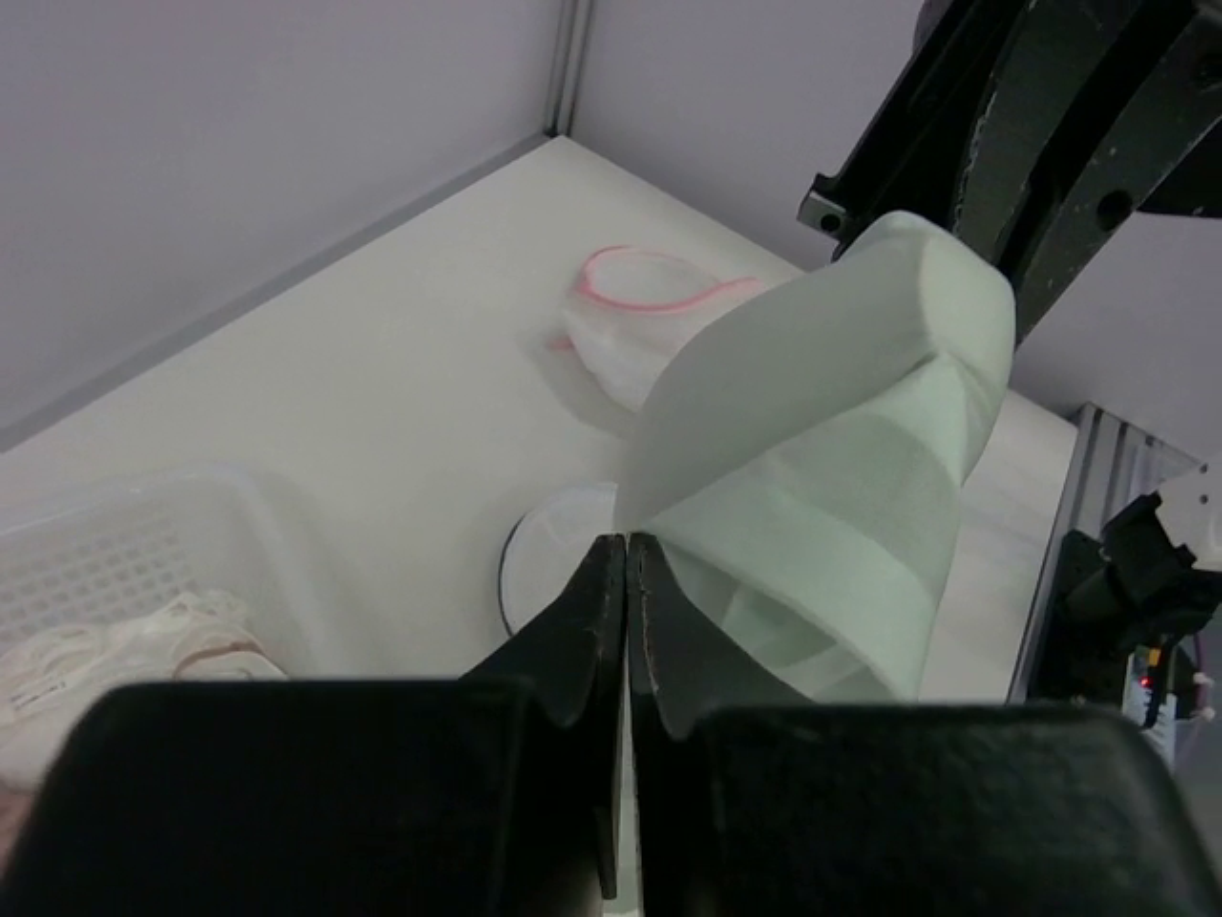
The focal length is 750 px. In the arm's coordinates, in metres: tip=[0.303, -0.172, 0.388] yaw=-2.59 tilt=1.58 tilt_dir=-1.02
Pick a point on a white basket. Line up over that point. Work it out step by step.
White basket: at (104, 553)
Going straight down, the gripper lands at: (513, 903)
Offset right in the image ≈ -0.257 m
Offset up in the image ≈ 0.152 m
Image right, in the arm's axes = (cos(yaw), sin(yaw)) = (cos(-2.59), sin(-2.59)) = (-0.852, -0.524)
Image up, in the arm's axes = (-sin(yaw), cos(yaw)) = (0.524, -0.852)
Move = offset right × image right + offset up × image up = -0.257 × (-0.852, -0.524) + 0.152 × (0.524, -0.852) = (0.299, 0.005) m
Goal = tip + move = (0.303, -0.172) + (0.299, 0.005) = (0.602, -0.167) m
Length of the move = √(0.299² + 0.005²) = 0.299 m
Lined up already (within 0.02 m)? 0.299 ≥ 0.02, so no
